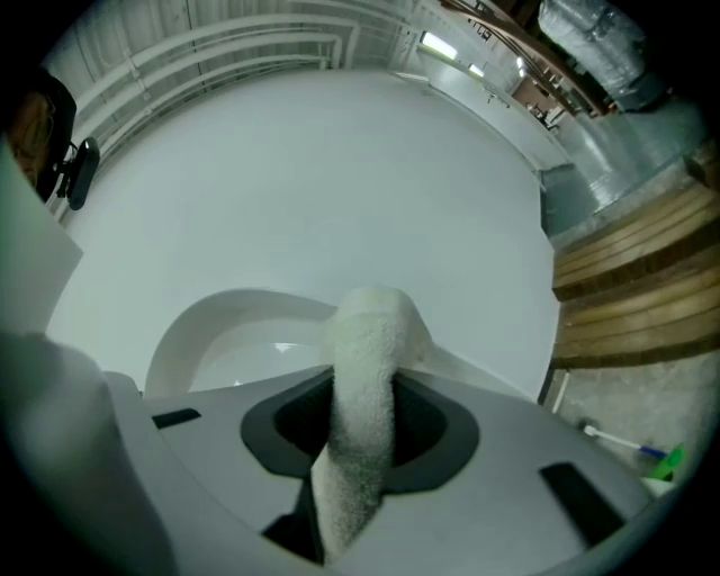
The z-distance from the camera to the cloth at [360, 384] is 83 mm.
The z-distance from the camera to point [336, 160] is 470 mm.
The z-distance from the camera to point [315, 336] is 188 mm.
The z-distance from the camera to point [509, 271] is 454 mm.
The z-distance from the camera to point [509, 322] is 395 mm.
The z-distance from the camera to point [267, 199] is 384 mm.
The distance between the camera and point [302, 134] comes out to 486 mm.
From the lens, point [249, 258] is about 336 mm away.
